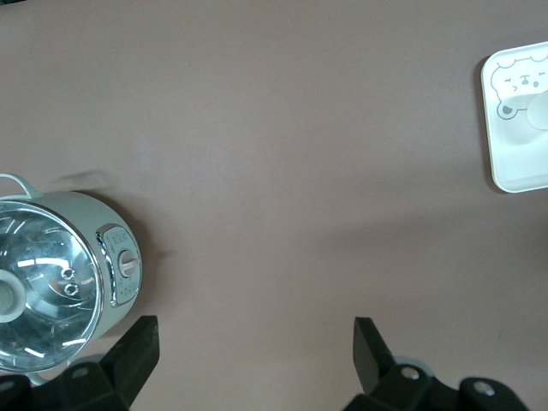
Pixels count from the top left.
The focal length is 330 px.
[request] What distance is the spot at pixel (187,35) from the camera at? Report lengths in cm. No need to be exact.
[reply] 53
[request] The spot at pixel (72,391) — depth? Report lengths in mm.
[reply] 98
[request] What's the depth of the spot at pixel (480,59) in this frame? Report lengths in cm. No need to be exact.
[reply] 52
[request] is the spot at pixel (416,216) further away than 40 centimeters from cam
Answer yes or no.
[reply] yes
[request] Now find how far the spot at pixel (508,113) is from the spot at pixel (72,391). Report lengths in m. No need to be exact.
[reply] 0.64
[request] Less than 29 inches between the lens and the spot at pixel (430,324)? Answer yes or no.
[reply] yes
